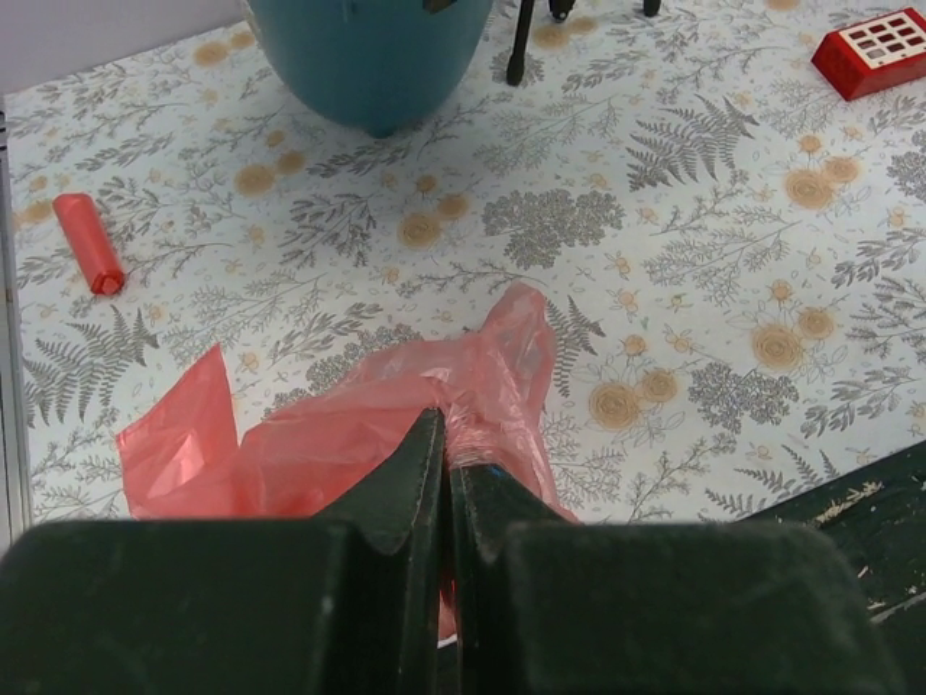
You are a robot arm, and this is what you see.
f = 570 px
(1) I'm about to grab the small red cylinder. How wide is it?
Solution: 1.2 in.
